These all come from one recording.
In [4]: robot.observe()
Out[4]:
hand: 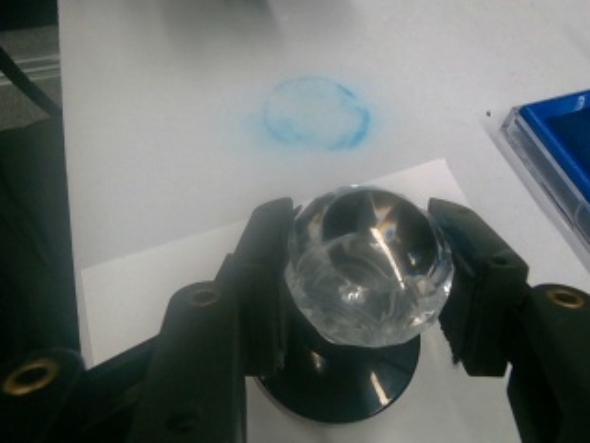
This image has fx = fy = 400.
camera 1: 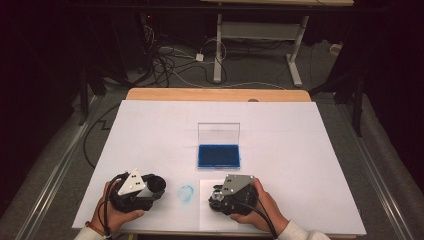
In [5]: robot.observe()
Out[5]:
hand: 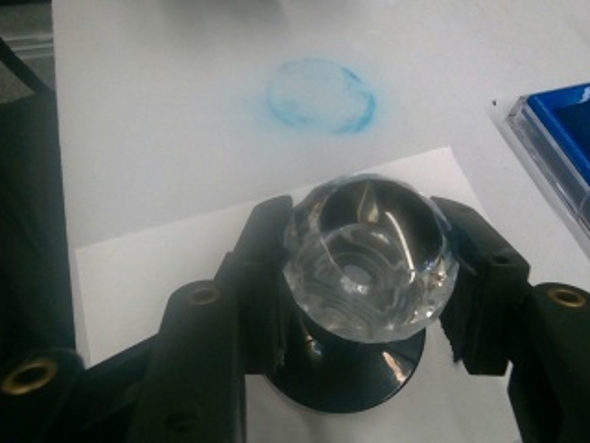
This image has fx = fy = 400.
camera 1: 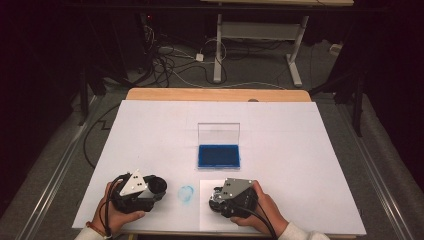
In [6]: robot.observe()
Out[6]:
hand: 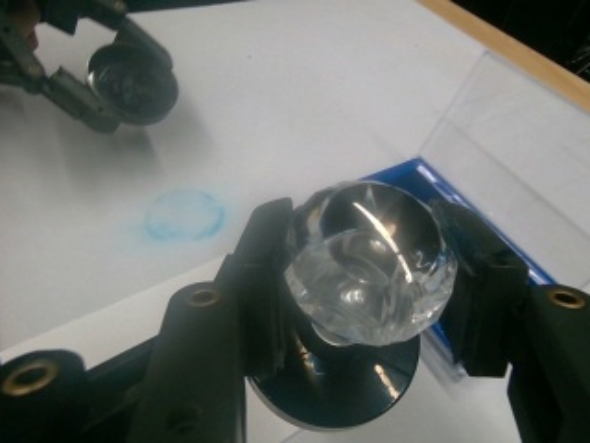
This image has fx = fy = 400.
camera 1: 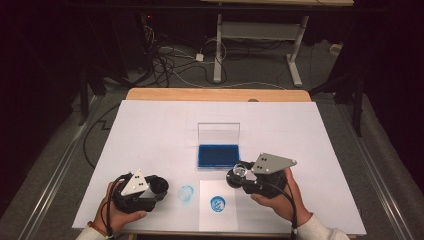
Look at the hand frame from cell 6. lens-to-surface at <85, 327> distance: 0.212 m
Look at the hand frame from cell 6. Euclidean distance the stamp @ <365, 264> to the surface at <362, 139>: 0.259 m
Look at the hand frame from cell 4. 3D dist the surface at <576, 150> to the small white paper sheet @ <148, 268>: 0.176 m
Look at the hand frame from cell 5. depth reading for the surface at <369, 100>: 0.179 m
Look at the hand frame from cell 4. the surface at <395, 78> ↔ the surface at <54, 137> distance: 0.206 m
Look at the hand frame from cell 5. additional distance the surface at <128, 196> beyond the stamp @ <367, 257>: 0.067 m
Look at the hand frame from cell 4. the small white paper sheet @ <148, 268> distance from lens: 0.146 m
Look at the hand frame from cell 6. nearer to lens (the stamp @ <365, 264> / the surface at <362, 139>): The stamp @ <365, 264>
